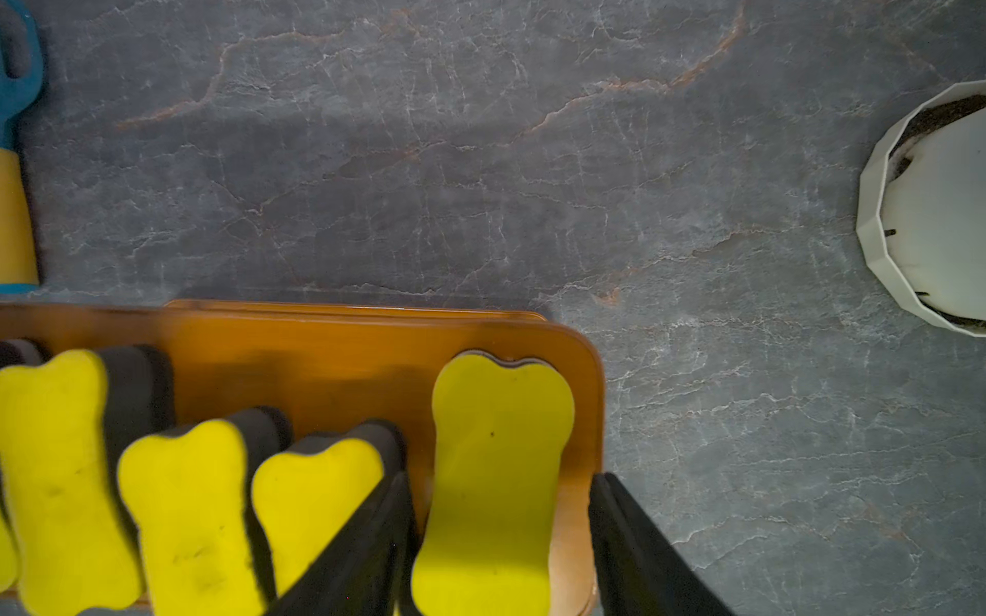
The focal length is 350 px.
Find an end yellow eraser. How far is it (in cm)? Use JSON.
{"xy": [501, 406], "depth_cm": 9.8}
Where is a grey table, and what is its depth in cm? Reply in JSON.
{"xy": [479, 160], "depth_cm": 26.2}
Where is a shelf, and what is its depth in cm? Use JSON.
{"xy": [331, 362], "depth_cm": 11.6}
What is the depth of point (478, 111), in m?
0.262
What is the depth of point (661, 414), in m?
0.255
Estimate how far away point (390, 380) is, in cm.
11.6
